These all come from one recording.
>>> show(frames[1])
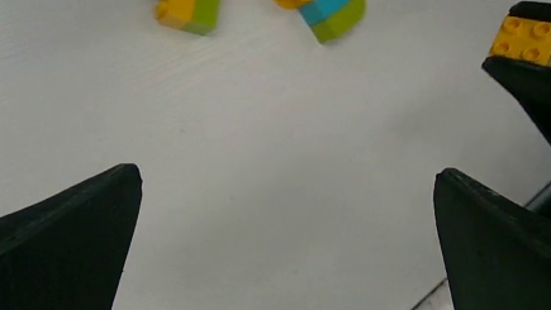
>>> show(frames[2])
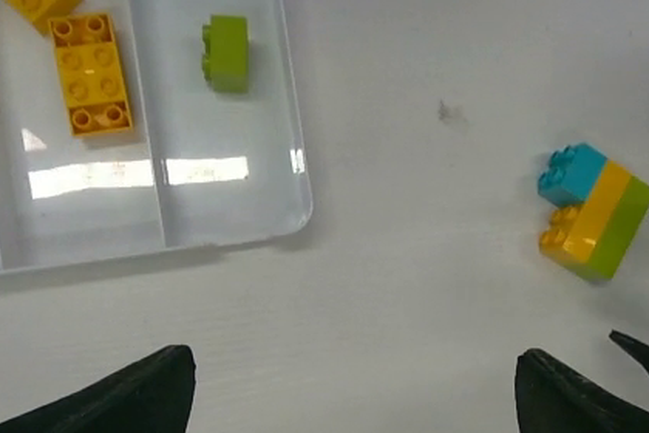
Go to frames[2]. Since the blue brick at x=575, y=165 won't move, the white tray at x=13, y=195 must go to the right in the image to meet it.
